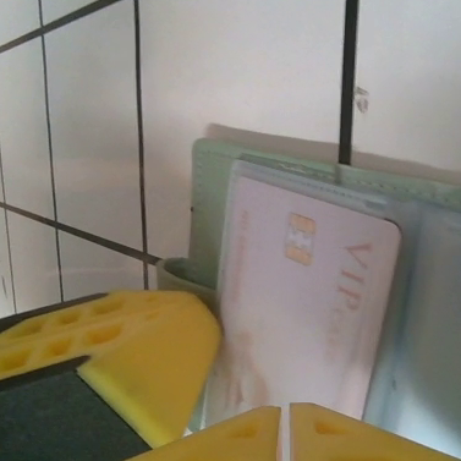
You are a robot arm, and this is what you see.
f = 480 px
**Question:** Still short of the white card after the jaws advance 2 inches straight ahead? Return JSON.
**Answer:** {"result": false}

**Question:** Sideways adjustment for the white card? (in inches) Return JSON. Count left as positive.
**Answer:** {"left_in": -0.2}

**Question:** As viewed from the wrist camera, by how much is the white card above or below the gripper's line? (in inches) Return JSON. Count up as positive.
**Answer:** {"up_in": 0.4}

